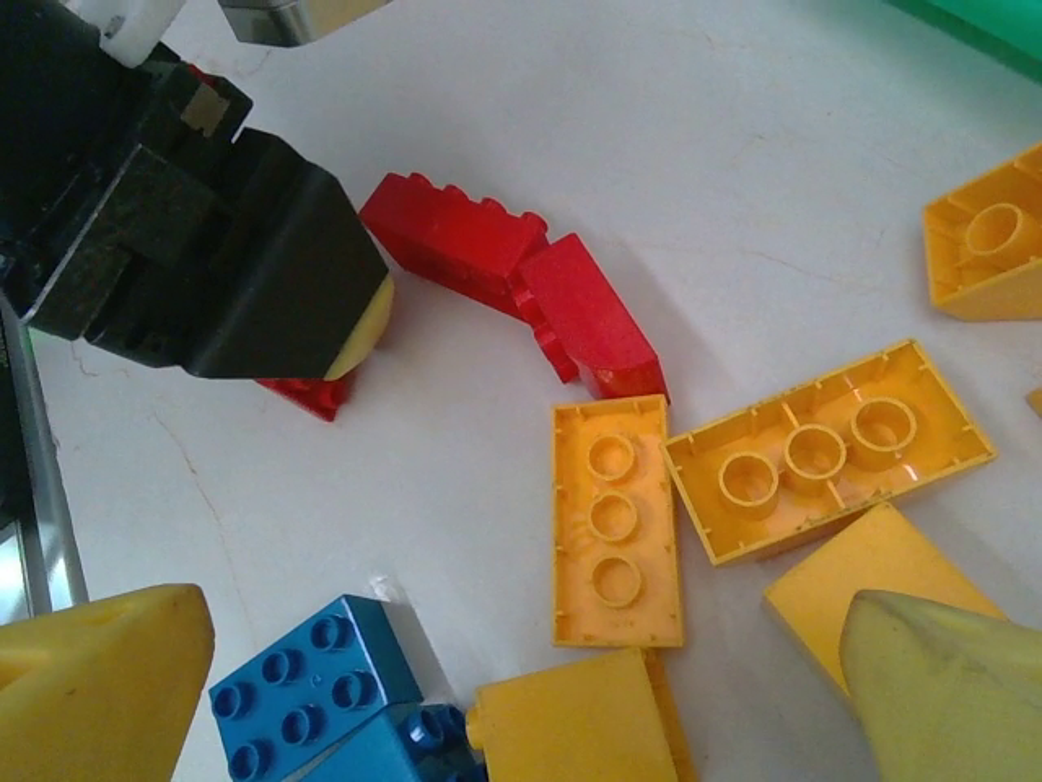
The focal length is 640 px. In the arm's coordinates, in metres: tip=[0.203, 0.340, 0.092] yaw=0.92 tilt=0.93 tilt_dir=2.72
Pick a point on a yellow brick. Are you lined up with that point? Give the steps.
Yellow brick: pixel (616, 579)
Spot straight below the gripper: (608, 643)
Gap right in the picture ≈ 0.002 m
Gap up in the picture ≈ 0.015 m
Picture right, in the arm's axes = (cos(yaw), sin(yaw)) = (cos(0.92), sin(0.92)) = (0.606, 0.796)
Picture up, in the arm's axes = (-sin(yaw), cos(yaw)) = (-0.796, 0.606)
Move = gap right × picture right + gap up × picture up = 0.002 × (0.606, 0.796) + 0.015 × (-0.796, 0.606) = (-0.011, 0.011) m
Target = tip + move = (0.203, 0.340) + (-0.011, 0.011) = (0.192, 0.351) m
Length of the move = √((-0.011)² + 0.011²) = 0.016 m
Lined up (within 0.02 m)? 0.016 < 0.02, so yes
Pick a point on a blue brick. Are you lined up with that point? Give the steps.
Blue brick: pixel (319, 683)
Spot straight below the gripper: (608, 643)
Gap right in the picture ≈ -0.075 m
Gap up in the picture ≈ -0.009 m
Picture right, in the arm's axes = (cos(yaw), sin(yaw)) = (cos(0.92), sin(0.92)) = (0.606, 0.796)
Picture up, in the arm's axes = (-sin(yaw), cos(yaw)) = (-0.796, 0.606)
Move = gap right × picture right + gap up × picture up = -0.075 × (0.606, 0.796) + (-0.009) × (-0.796, 0.606) = (-0.038, -0.065) m
Target = tip + move = (0.203, 0.340) + (-0.038, -0.065) = (0.165, 0.275) m
Length of the move = √((-0.038)² + (-0.065)²) = 0.075 m
Lined up (within 0.02 m)? 0.075 ≥ 0.02, so no
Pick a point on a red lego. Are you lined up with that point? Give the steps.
Red lego: pixel (461, 243)
Spot straight below the gripper: (608, 643)
Gap right in the picture ≈ -0.035 m
Gap up in the picture ≈ 0.110 m
Picture right, in the arm's axes = (cos(yaw), sin(yaw)) = (cos(0.92), sin(0.92)) = (0.606, 0.796)
Picture up, in the arm's axes = (-sin(yaw), cos(yaw)) = (-0.796, 0.606)
Move = gap right × picture right + gap up × picture up = -0.035 × (0.606, 0.796) + 0.110 × (-0.796, 0.606) = (-0.109, 0.039) m
Target = tip + move = (0.203, 0.340) + (-0.109, 0.039) = (0.094, 0.379) m
Length of the move = √((-0.109)² + 0.039²) = 0.116 m
Lined up (within 0.02 m)? 0.116 ≥ 0.02, so no
